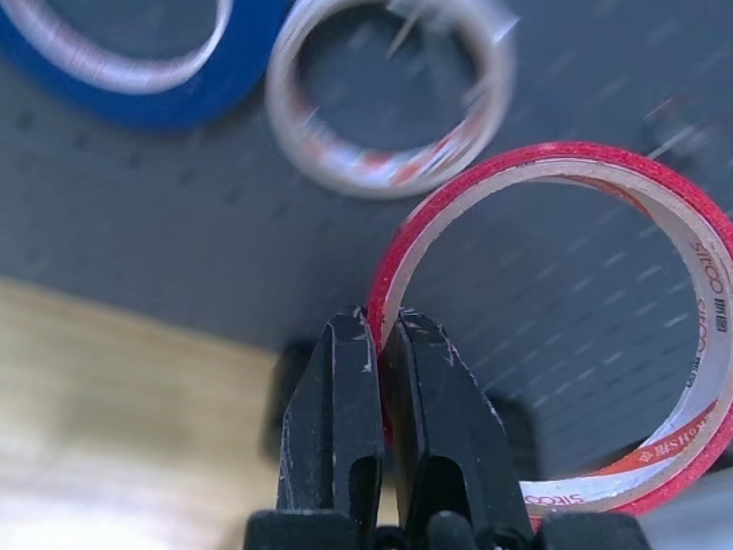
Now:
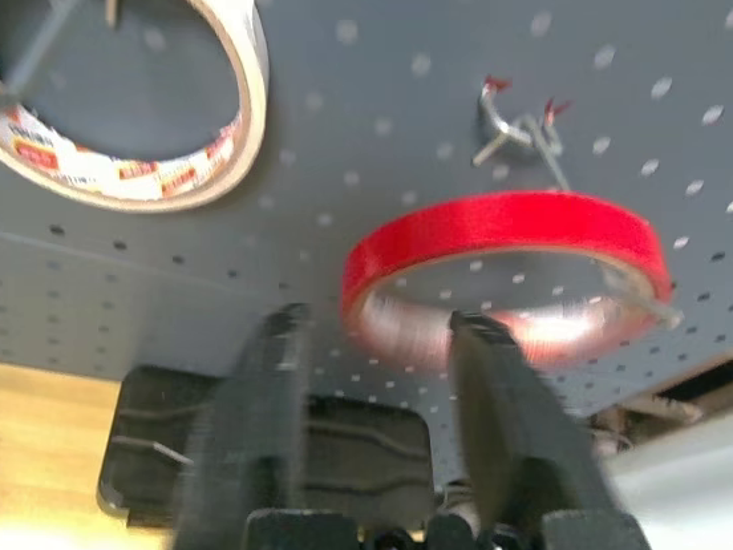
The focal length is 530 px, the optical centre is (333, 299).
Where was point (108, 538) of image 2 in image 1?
[267, 483]
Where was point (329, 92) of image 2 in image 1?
[533, 104]
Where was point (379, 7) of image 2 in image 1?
[591, 40]
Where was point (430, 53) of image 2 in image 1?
[622, 76]
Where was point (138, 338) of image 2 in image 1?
[304, 311]
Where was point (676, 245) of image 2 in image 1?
out of view
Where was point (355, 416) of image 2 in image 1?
hidden
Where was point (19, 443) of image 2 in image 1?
[195, 396]
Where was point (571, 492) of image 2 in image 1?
on the gripper
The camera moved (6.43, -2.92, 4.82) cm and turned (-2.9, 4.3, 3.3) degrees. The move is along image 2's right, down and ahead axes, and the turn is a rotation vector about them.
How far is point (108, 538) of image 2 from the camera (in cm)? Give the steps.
Same point in image 1: (267, 483)
Lens distortion: small
Corrected for the turn = (267, 483) rotated by (2.9, -4.3, -3.3) degrees = (238, 460)
Parallax in x = 238 - 108 = 130 px
Pixels from centre = 238 - 333 = -95 px
Depth = (focal length * move right - pixels from centre * move ahead) / parallax = (530 * 6.43 - (-95) * 4.82) / 130 = (3407.9 - (-457.9)) / 130 = 3865.8 / 130 = 29.7 cm
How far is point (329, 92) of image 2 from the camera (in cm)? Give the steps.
Same point in image 1: (533, 104)
Lens distortion: small
Corrected for the turn = (533, 104) rotated by (2.9, -4.3, -3.3) degrees = (480, 68)
Parallax in x = 480 - 329 = 151 px
Pixels from centre = 480 - 333 = 147 px
Depth = (focal length * move right - pixels from centre * move ahead) / parallax = (530 * 6.43 - 147 * 4.82) / 151 = (3407.9 - 708.54) / 151 = 2699.36 / 151 = 17.9 cm
